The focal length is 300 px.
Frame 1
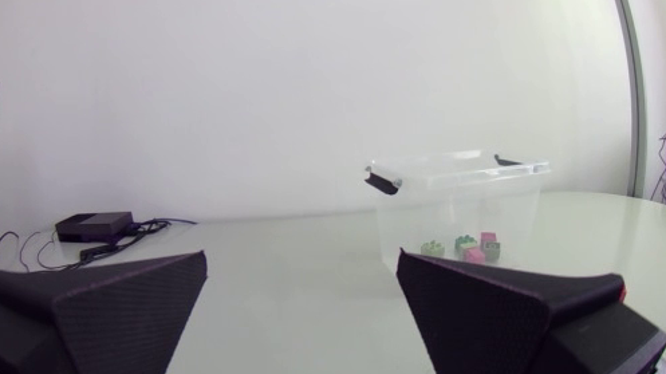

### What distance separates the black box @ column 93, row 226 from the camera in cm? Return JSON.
{"estimate_cm": 61.3}

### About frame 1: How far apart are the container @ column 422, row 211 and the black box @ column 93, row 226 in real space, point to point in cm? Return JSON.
{"estimate_cm": 78.3}

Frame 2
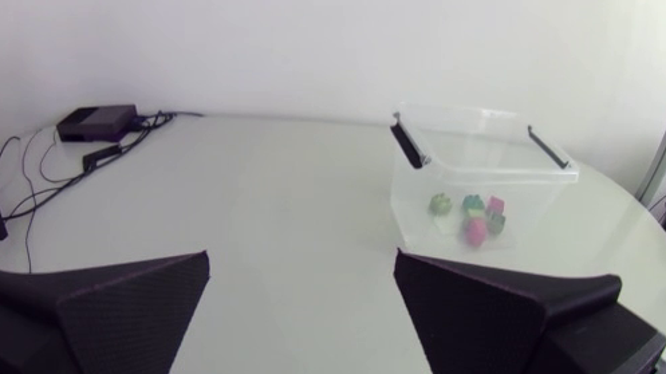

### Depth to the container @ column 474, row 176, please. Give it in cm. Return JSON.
{"estimate_cm": 31.1}

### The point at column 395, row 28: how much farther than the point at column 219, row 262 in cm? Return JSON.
{"estimate_cm": 21.9}

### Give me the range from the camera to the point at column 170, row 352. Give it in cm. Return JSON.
{"estimate_cm": 7.0}

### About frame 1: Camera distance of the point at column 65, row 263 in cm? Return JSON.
{"estimate_cm": 49.0}

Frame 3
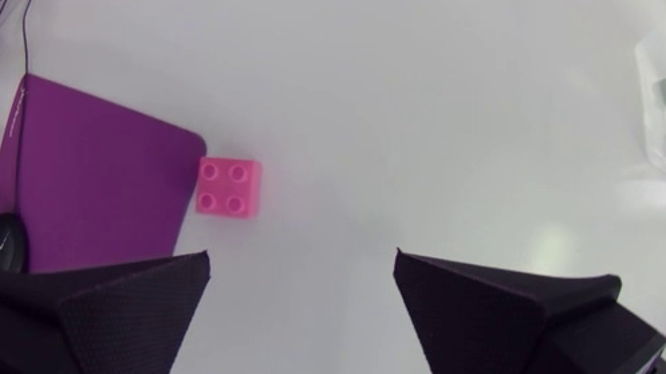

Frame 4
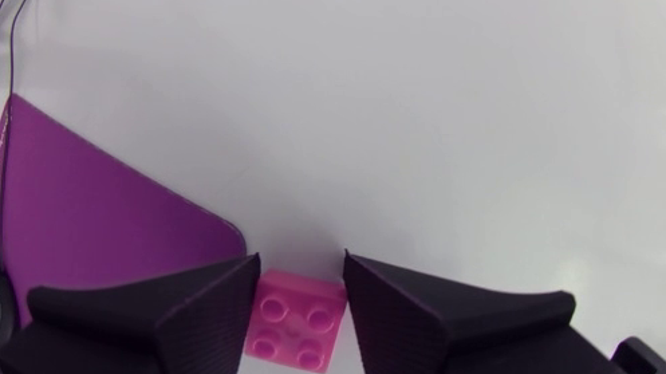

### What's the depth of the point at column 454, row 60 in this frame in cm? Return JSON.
{"estimate_cm": 12.1}

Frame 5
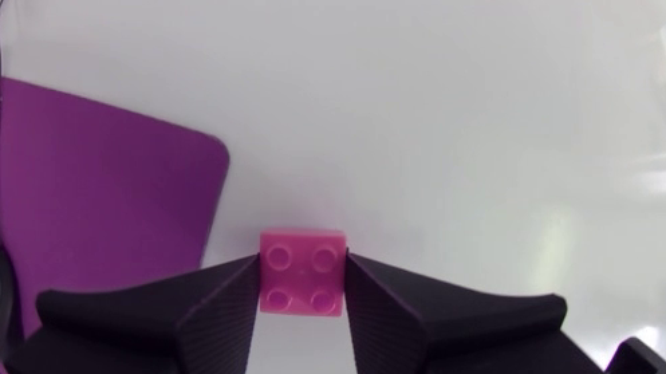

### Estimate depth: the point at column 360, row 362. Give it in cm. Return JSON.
{"estimate_cm": 8.1}

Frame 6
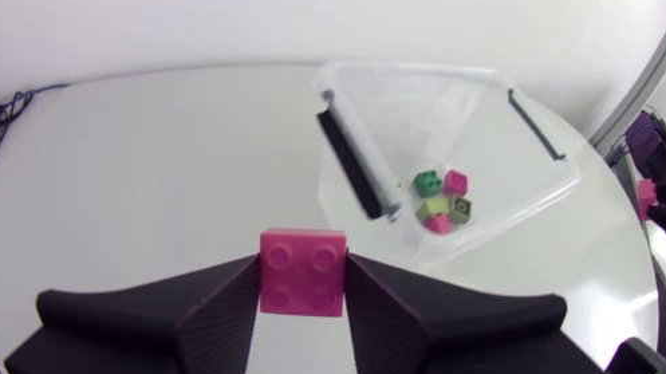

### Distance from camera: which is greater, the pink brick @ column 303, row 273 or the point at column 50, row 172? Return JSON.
{"estimate": "point at column 50, row 172"}

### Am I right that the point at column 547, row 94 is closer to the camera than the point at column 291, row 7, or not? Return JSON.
{"estimate": false}

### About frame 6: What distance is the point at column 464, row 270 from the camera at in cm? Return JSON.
{"estimate_cm": 37.4}

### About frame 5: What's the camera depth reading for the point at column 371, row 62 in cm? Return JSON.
{"estimate_cm": 13.5}

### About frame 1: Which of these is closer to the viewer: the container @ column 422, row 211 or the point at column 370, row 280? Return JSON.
{"estimate": "container @ column 422, row 211"}

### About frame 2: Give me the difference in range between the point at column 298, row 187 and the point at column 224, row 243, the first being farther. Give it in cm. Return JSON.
{"estimate_cm": 11.7}

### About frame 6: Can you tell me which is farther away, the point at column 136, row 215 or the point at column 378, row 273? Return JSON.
{"estimate": "point at column 136, row 215"}

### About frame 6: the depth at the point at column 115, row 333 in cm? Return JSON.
{"estimate_cm": 3.5}

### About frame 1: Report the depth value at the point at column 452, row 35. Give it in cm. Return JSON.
{"estimate_cm": 74.5}

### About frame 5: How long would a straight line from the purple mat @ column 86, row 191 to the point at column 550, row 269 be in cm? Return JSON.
{"estimate_cm": 26.7}

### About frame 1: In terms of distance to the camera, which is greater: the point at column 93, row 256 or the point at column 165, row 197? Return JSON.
{"estimate": "point at column 165, row 197"}

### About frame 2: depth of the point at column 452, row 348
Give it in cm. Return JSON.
{"estimate_cm": 7.0}

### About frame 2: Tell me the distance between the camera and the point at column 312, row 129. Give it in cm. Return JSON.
{"estimate_cm": 72.3}

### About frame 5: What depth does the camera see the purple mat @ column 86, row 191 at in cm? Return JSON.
{"estimate_cm": 12.9}

